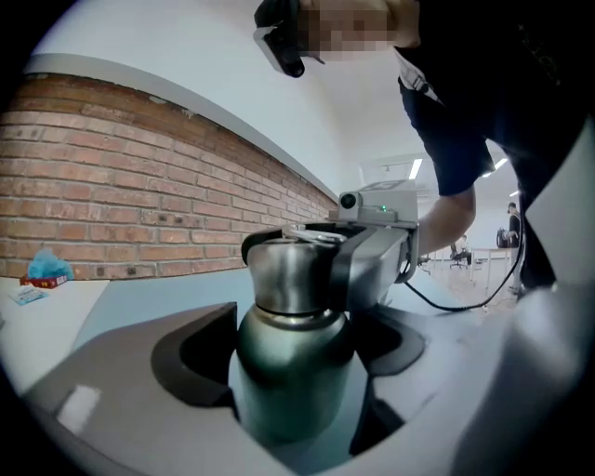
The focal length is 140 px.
> camera distance: the spot at pixel (253, 150) less than the spot at pixel (260, 279)? Reply YES or NO.
NO
> camera distance: the spot at pixel (344, 152) less than the spot at pixel (252, 186)? Reply YES or NO.
NO
> camera distance: the spot at pixel (288, 173) less than the spot at pixel (206, 215)? Reply YES or NO.
NO
> How much distance separates the camera from the spot at pixel (206, 122) (mm)? Roughly is fine. Answer in a sentence.
The depth at the spot at pixel (206, 122) is 429 mm.
> how far between the spot at pixel (288, 173) and the spot at pixel (253, 150)
(Unit: mm) Roughly is fine. Answer in a sentence.
The real-world distance between the spot at pixel (288, 173) and the spot at pixel (253, 150) is approximately 319 mm.
> Please estimate how far the spot at pixel (252, 186) lies from the spot at pixel (206, 215). (Unit: mm) Roughly is fine. Answer in a sentence.
Taking depth into account, the spot at pixel (252, 186) and the spot at pixel (206, 215) are 284 mm apart.
> What is the distance between the spot at pixel (344, 152) and the spot at pixel (206, 122), measured point to point (mm)? Roughly is fine. Answer in a sentence.
The distance from the spot at pixel (344, 152) to the spot at pixel (206, 122) is 1842 mm.
